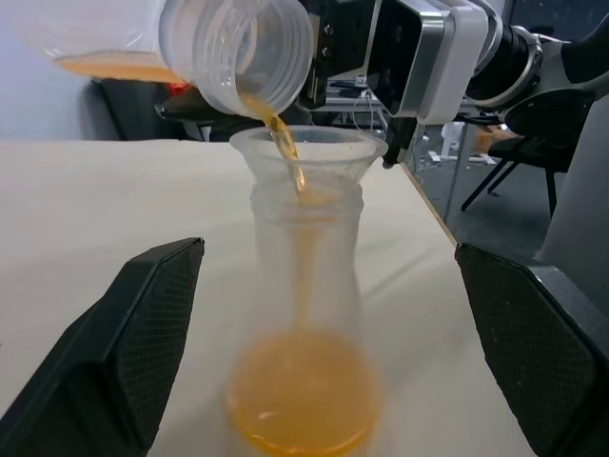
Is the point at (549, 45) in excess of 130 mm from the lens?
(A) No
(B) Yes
B

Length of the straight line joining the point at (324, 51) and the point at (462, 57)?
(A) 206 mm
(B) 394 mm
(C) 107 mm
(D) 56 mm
D

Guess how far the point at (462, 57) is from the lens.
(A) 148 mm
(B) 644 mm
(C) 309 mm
A

